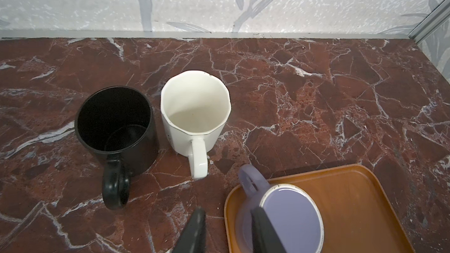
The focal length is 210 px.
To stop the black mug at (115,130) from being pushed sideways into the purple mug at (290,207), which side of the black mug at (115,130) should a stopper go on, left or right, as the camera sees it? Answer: right
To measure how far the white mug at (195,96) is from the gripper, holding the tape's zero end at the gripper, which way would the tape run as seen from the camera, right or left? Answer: left
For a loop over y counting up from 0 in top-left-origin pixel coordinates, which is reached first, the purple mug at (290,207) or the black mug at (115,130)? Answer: the black mug
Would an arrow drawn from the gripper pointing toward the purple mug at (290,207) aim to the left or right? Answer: right
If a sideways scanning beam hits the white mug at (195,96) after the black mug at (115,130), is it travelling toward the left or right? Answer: right
